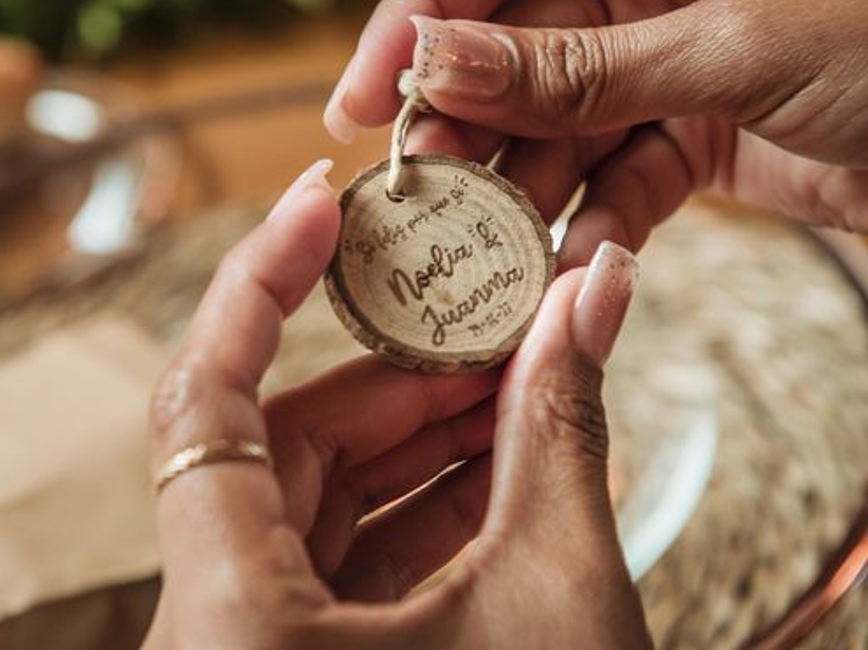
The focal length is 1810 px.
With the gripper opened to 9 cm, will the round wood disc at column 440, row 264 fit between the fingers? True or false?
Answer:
true
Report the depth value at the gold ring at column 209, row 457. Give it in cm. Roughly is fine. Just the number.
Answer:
28
